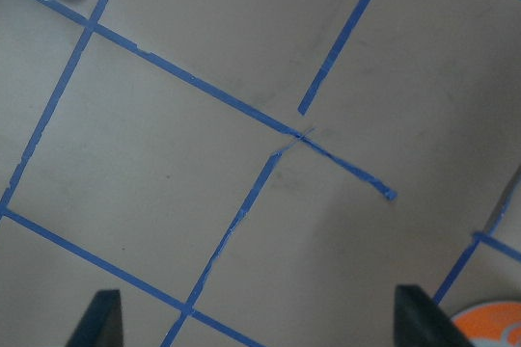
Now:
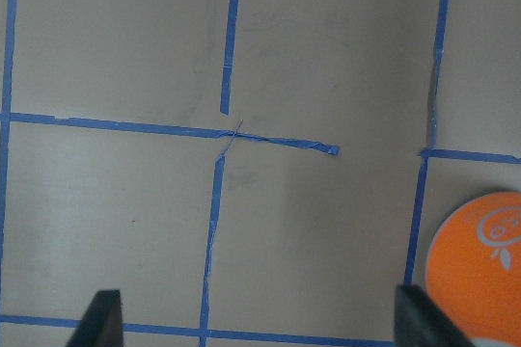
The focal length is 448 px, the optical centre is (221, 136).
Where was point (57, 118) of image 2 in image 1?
[139, 47]
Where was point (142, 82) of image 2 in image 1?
[235, 48]
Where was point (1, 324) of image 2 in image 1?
[3, 217]
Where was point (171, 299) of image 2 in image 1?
[170, 265]
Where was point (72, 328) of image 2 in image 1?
[68, 250]
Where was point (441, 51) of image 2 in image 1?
out of view
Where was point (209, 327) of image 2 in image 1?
[195, 306]
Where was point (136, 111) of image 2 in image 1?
[217, 73]
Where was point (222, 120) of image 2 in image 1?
[295, 118]
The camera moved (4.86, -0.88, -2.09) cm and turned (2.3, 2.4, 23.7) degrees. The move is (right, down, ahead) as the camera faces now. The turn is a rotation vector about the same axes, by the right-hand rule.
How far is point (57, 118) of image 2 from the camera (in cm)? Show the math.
In image 1: (139, 47)
Lens distortion: small
With the camera's turn undone = (139, 47) rotated by (-2.3, -2.4, -23.7) degrees = (95, 109)
Shift in x = 95 − 57 = 38 px
Pixels from centre = 95 − 221 = -126 px
Depth = (focal length × move right − pixels from centre × move ahead) ÷ shift = (448 × 4.86 − (-126) × (-2.09)) ÷ 38 = (2177.28 − 263.34) ÷ 38 = 1913.94 ÷ 38 = 50.4 cm
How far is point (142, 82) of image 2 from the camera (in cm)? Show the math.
In image 1: (235, 48)
Lens distortion: small
With the camera's turn undone = (235, 48) rotated by (-2.3, -2.4, -23.7) degrees = (184, 72)
Shift in x = 184 − 142 = 42 px
Pixels from centre = 184 − 221 = -37 px
Depth = (focal length × move right − pixels from centre × move ahead) ÷ shift = (448 × 4.86 − (-37) × (-2.09)) ÷ 42 = (2177.28 − 77.33) ÷ 42 = 2099.95 ÷ 42 = 50.0 cm
